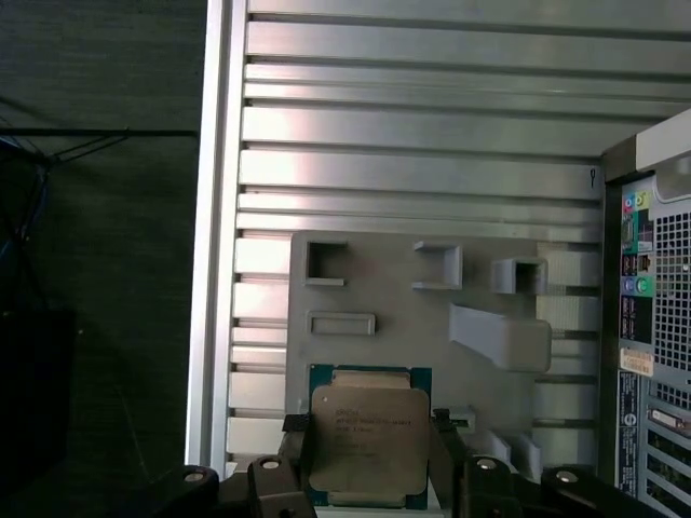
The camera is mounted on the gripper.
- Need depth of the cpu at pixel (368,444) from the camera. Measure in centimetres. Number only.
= 15.3
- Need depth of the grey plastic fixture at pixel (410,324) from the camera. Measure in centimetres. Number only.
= 37.6
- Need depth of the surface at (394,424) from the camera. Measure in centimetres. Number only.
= 15.4
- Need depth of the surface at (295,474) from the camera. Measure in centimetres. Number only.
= 10.5
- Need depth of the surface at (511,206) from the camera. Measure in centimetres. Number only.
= 38.8
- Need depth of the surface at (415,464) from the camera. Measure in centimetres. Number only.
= 15.3
